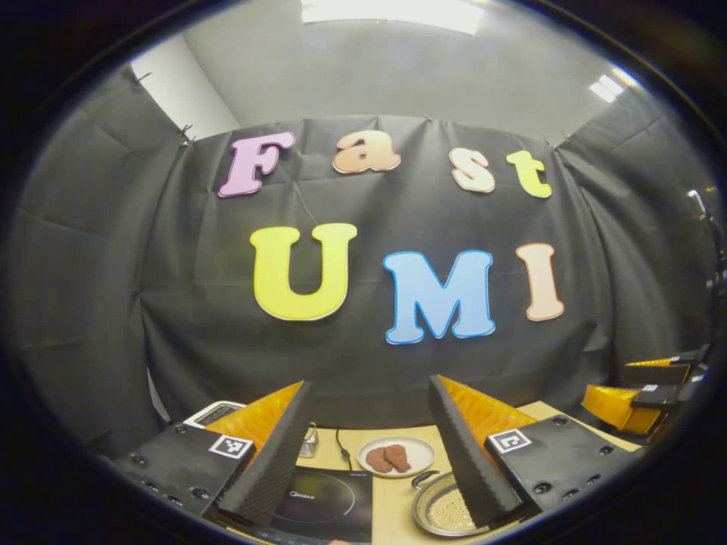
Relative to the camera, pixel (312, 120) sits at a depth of 1.002 m.
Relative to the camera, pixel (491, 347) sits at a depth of 0.696 m.
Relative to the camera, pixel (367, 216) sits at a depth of 0.817 m.
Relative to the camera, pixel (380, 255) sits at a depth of 0.780 m.
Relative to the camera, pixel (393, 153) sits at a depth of 0.905 m.
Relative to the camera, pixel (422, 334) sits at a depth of 0.725 m.
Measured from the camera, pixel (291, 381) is 0.692 m away.
